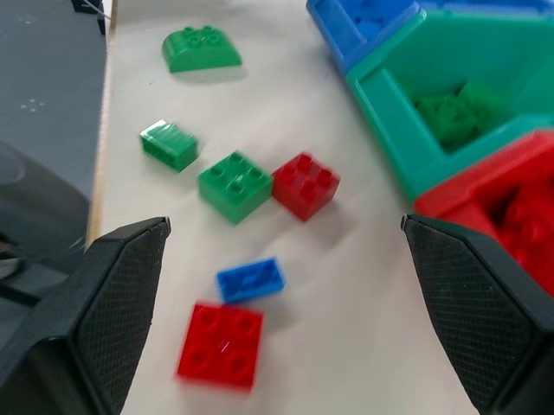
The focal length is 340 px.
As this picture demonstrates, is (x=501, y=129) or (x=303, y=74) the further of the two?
(x=303, y=74)

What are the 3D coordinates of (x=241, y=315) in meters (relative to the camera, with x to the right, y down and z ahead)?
(-0.014, 0.048, 0.152)

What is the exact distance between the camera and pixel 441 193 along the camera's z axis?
7.13 inches

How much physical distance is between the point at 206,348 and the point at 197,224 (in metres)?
0.083

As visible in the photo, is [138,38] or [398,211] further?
[138,38]

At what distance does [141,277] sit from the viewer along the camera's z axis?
80 millimetres

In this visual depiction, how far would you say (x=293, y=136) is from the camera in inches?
10.43

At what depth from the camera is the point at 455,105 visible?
0.263 meters

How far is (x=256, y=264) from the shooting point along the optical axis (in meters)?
0.172

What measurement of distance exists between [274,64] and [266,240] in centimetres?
19.8

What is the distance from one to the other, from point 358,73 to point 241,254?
0.530 feet

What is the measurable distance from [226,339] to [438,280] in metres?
0.094

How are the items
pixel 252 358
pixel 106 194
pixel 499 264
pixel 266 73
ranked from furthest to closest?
pixel 266 73 > pixel 106 194 > pixel 252 358 > pixel 499 264

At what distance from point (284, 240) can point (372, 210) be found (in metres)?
0.066

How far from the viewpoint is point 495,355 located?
64 millimetres

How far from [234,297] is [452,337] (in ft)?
0.348

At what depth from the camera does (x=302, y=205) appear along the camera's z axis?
204mm

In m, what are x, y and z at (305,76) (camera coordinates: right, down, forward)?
(0.031, -0.122, 0.320)

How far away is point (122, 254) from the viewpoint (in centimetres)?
7.1

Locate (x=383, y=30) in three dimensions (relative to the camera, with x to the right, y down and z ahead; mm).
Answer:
(79, -125, 240)

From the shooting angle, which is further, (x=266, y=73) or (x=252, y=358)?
(x=266, y=73)

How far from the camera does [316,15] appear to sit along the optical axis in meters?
0.308

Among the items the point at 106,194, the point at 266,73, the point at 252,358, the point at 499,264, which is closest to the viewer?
the point at 499,264
